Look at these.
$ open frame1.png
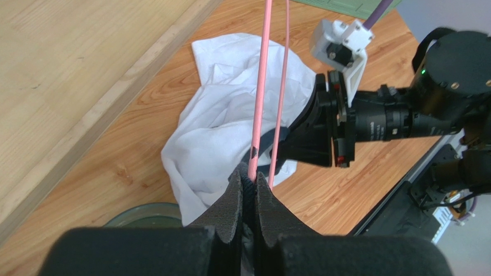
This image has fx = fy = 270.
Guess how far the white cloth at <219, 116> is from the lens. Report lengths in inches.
16.1 inches

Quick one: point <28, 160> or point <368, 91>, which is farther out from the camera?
point <28, 160>

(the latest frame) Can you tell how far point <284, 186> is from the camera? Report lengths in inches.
17.9 inches

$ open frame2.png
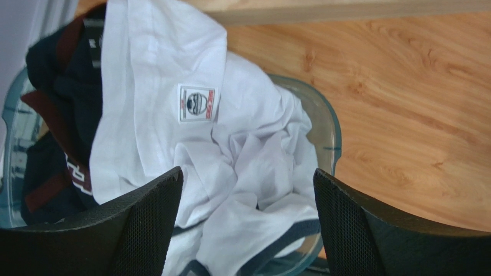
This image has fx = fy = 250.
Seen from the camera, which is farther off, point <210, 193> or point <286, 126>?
point <286, 126>

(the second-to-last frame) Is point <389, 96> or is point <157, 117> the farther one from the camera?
point <157, 117>

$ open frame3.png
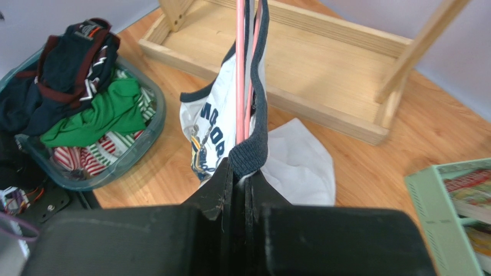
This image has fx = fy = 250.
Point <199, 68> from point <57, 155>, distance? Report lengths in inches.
13.1 inches

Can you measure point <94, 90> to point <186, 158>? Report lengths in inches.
8.9 inches

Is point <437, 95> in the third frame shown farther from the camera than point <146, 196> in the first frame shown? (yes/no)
yes

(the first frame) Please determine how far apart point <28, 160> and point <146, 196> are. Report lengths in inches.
5.9 inches

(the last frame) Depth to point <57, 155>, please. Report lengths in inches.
19.0 inches

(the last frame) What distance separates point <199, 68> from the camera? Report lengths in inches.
21.4 inches

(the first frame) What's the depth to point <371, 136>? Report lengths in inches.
11.2 inches

